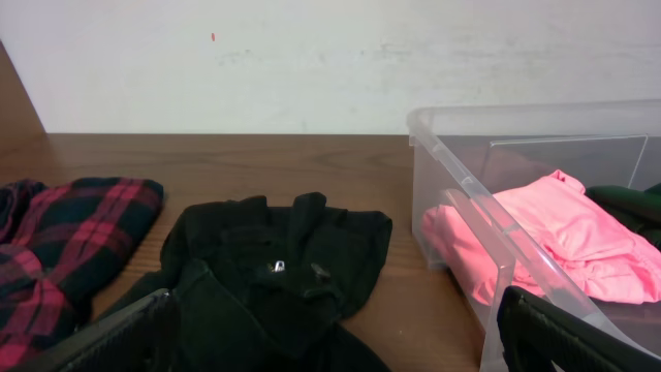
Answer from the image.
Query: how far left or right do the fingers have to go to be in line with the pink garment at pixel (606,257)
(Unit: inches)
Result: 8.7 inches right
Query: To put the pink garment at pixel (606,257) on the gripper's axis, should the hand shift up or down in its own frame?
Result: down
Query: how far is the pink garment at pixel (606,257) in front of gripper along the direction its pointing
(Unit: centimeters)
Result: 14.6 centimeters
